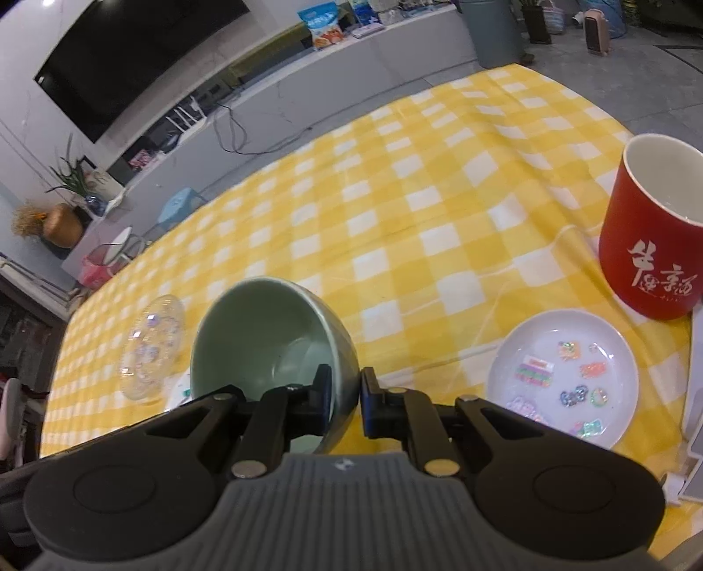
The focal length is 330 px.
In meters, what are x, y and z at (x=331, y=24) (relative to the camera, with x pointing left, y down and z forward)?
(0.077, -1.330, 1.203)

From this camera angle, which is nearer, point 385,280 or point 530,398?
point 530,398

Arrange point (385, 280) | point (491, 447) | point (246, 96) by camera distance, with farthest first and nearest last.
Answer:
1. point (246, 96)
2. point (385, 280)
3. point (491, 447)

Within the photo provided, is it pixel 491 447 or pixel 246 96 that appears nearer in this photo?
pixel 491 447

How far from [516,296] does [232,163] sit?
168.9 cm

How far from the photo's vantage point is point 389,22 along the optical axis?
1.136 metres

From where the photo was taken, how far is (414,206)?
0.966 ft

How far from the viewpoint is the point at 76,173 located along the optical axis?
58.70 inches

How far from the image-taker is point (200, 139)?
55.93 inches

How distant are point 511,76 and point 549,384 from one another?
42.9cm

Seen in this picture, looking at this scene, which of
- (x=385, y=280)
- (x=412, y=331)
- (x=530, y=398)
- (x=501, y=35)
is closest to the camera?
(x=530, y=398)

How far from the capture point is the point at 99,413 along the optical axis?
37.0cm

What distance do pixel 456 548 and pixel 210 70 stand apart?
194.3cm

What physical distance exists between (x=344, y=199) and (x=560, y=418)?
0.955 feet

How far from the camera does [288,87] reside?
1297mm

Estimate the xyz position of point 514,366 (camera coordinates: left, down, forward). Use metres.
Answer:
(-0.102, 0.042, 0.180)

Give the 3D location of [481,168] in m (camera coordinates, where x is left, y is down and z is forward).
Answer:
(-0.122, -0.116, 0.267)

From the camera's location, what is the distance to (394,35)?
113.2 centimetres

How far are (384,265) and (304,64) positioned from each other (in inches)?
56.94

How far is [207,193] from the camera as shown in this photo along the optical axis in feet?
5.214

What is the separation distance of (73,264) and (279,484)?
2.794 m

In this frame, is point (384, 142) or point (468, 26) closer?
point (384, 142)

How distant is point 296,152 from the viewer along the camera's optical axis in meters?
0.466
